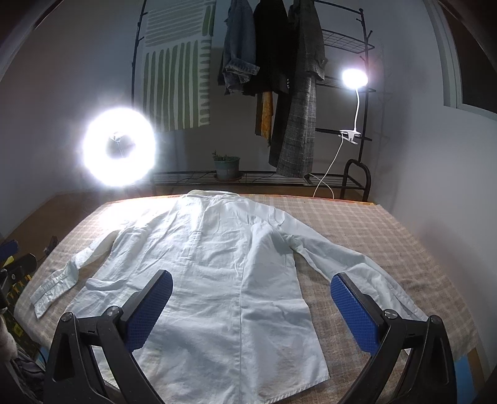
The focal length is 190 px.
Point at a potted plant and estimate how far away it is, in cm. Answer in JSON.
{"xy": [226, 164], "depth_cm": 101.5}
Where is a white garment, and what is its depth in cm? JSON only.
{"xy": [233, 334], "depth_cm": 23.4}
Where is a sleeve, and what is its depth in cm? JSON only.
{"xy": [330, 258], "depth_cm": 37.5}
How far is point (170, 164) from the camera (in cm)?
146.9
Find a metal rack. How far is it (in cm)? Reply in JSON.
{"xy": [344, 181], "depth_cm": 125.0}
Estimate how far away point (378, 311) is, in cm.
6.5
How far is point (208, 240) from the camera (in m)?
0.429
